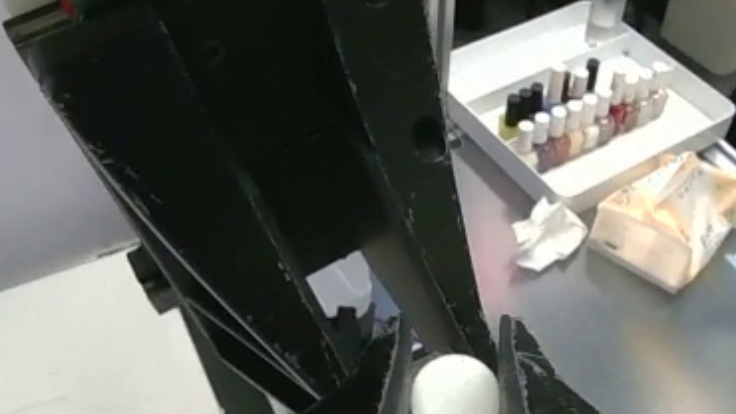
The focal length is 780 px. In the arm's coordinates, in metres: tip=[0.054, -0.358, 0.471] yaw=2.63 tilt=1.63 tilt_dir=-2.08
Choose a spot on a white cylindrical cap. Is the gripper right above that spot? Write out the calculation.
White cylindrical cap: pixel (454, 407)
Going straight down, the gripper lands: below the picture
Error right in the picture: about 0.000 m
Error up in the picture: about -0.016 m (as if seen from straight overhead; perspective puts the point's pixel above the landing spot)
Picture right, in the arm's axes = (cos(yaw), sin(yaw)) = (cos(2.63), sin(2.63)) = (-0.872, 0.490)
Picture up, in the arm's axes = (-sin(yaw), cos(yaw)) = (-0.490, -0.872)
Move = error right * picture right + error up * picture up = 0.000 * (-0.872, 0.490) + (-0.016) * (-0.490, -0.872) = (0.008, 0.014) m
New position = tip + move = (0.054, -0.358) + (0.008, 0.014) = (0.062, -0.344) m
Length of the move = sqrt(0.008^2 + 0.014^2) = 0.016 m
Lined up (within 0.02 m)? 0.016 < 0.02, so yes
